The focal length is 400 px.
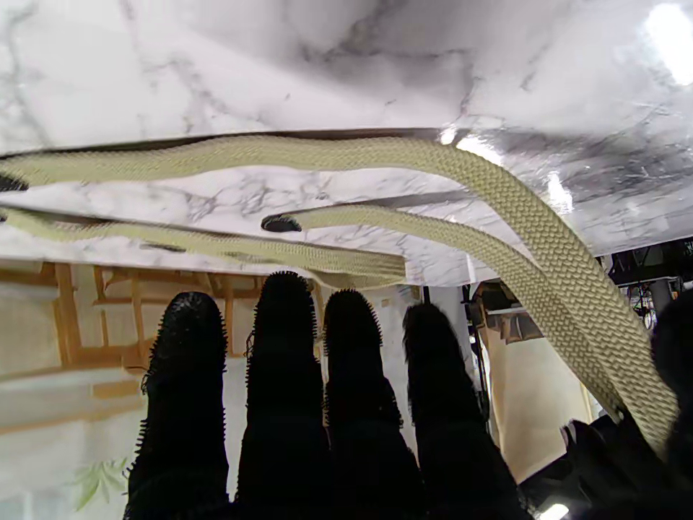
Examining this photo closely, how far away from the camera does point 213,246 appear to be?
1.359 ft

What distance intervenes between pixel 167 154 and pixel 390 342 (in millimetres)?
1094

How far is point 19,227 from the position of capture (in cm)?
31.5

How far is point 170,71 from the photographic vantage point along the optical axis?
0.590 feet

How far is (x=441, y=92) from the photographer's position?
0.21 metres

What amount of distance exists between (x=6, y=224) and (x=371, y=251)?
14.40 inches

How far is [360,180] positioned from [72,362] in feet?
1.56

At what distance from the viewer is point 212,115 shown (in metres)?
0.21

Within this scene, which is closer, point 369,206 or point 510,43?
point 510,43

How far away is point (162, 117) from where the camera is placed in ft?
0.69

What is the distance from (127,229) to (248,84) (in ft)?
0.72

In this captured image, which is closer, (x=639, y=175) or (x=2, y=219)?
(x=2, y=219)

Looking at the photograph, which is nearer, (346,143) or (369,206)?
(346,143)

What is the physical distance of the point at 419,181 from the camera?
0.32 metres

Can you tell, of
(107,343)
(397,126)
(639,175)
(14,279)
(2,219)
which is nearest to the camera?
(397,126)

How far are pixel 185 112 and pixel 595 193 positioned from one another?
381mm

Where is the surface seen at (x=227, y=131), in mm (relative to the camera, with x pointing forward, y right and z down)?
(229, -67, -73)

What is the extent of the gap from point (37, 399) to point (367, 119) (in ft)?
1.74

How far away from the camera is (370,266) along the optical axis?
21.26 inches

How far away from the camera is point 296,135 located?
0.785 ft

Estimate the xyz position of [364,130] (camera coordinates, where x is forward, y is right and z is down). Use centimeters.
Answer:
(24.0, 1.1, -7.8)

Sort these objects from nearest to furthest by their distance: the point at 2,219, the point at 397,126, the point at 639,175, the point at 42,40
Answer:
the point at 42,40, the point at 397,126, the point at 2,219, the point at 639,175

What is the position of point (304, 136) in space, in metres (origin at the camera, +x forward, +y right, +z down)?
(0.240, -0.025, -0.074)
